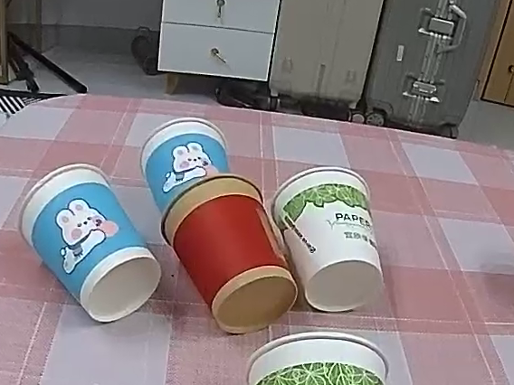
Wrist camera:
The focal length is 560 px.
What is the distance between the camera and the red cup near column 218, row 229? Roughly is fine. 0.35 m
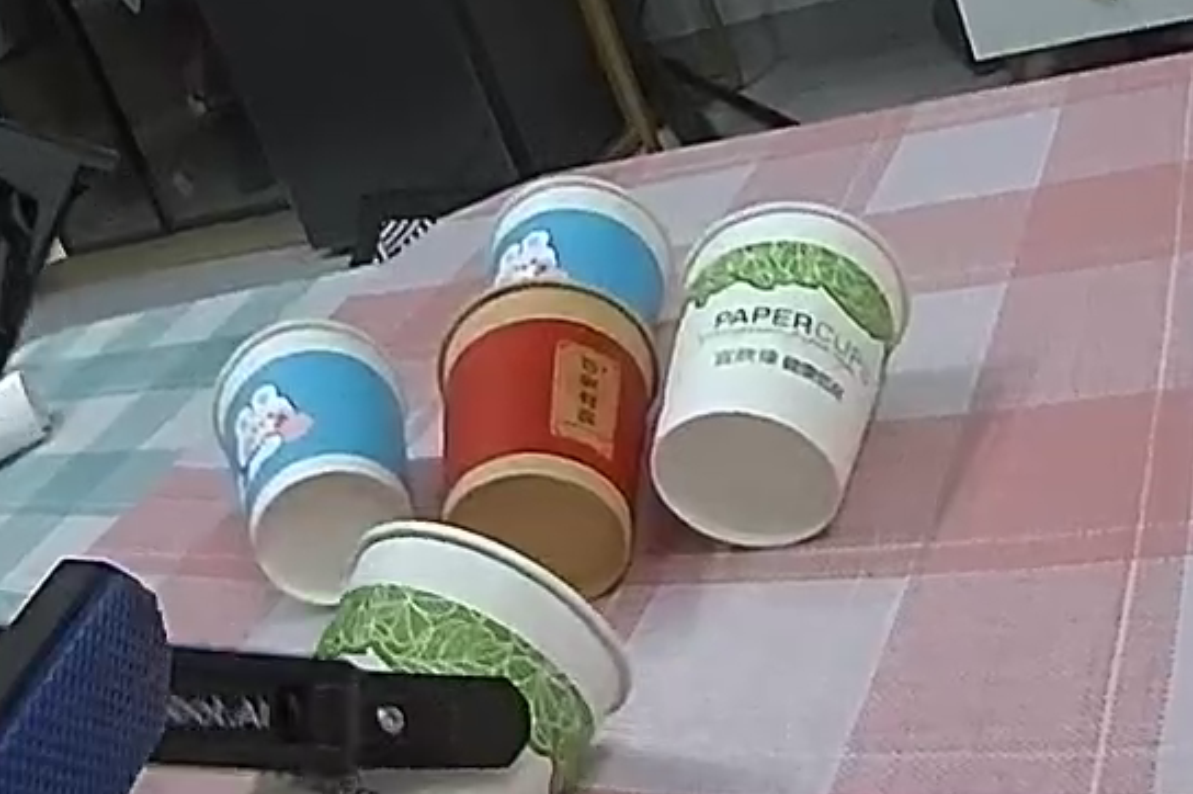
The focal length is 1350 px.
What is the distance between the camera and the white paper cup near column 794, row 303? Roughly is fine. 0.39 m
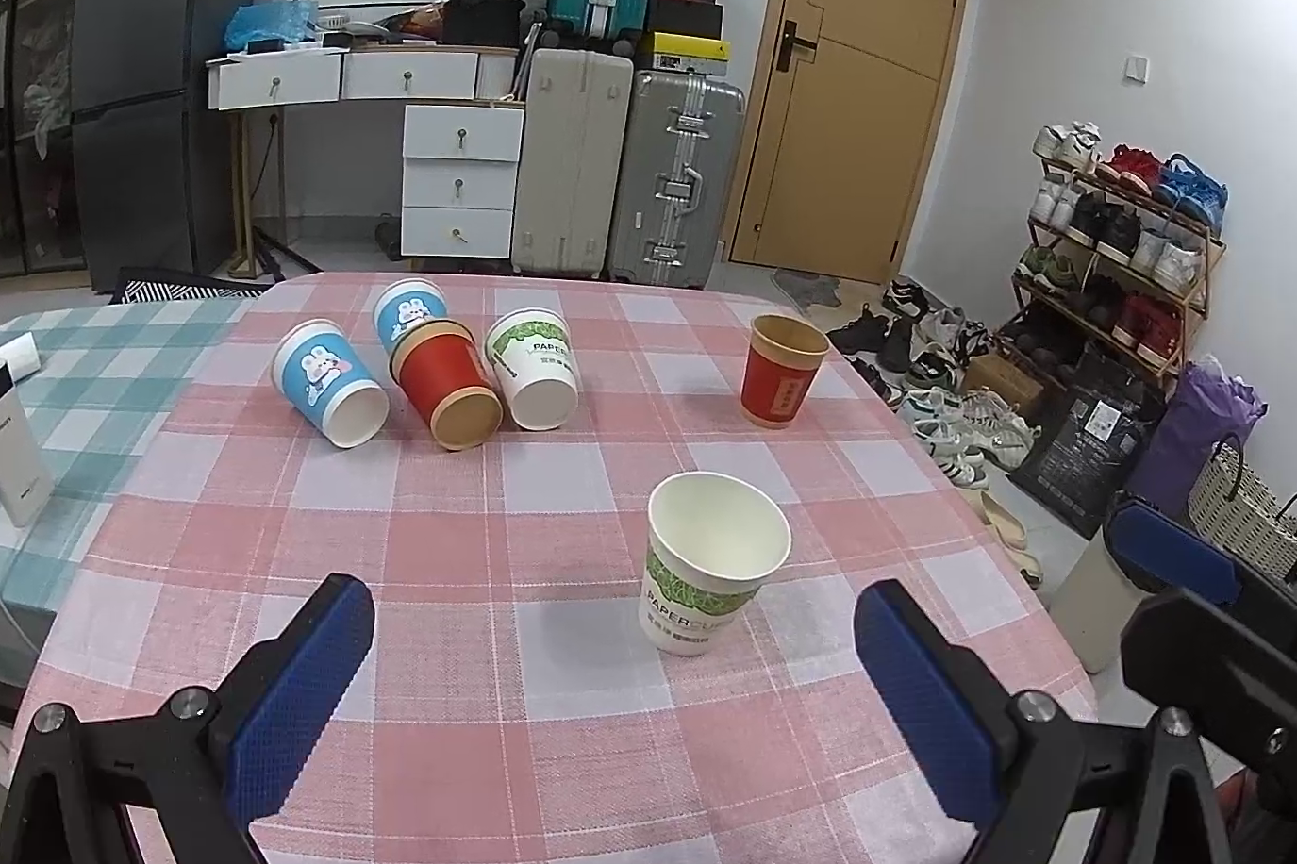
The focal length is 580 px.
What is the distance between the camera and the white cup near column 531, row 358? Roughly is fine. 0.45 m
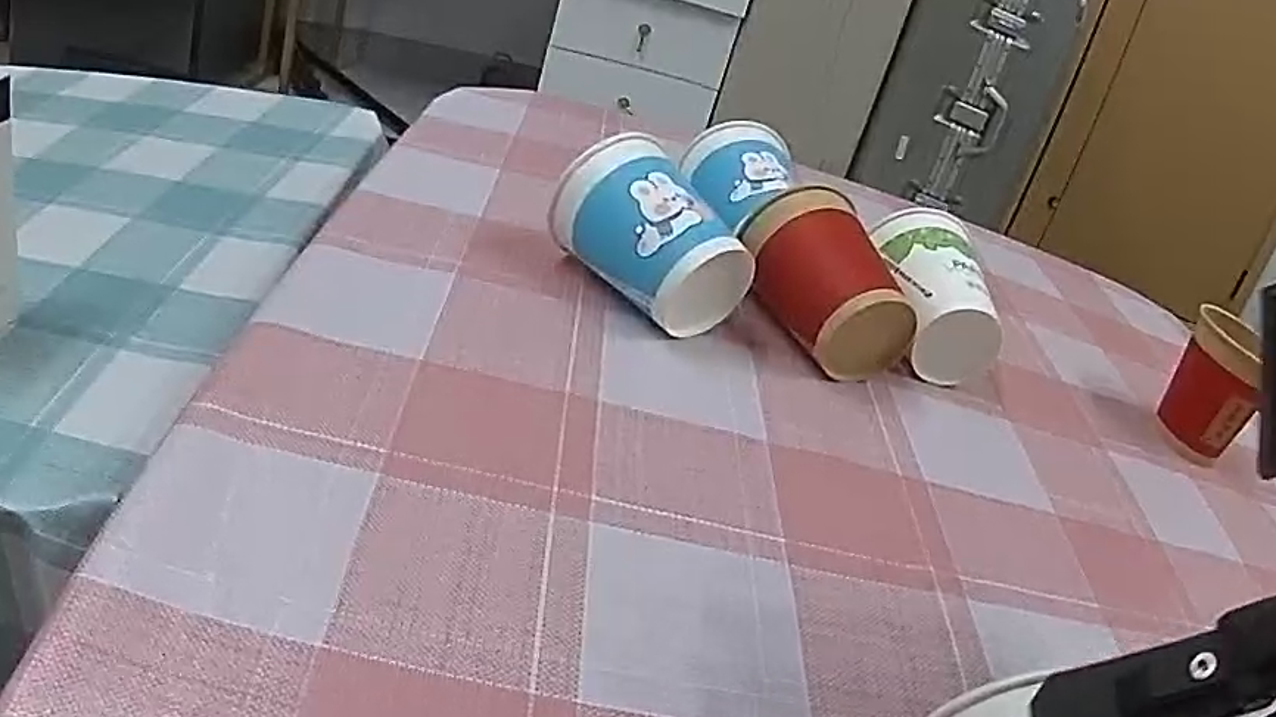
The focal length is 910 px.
What is the distance between the camera and the red cup near column 822, row 278? Roughly is fine. 0.42 m
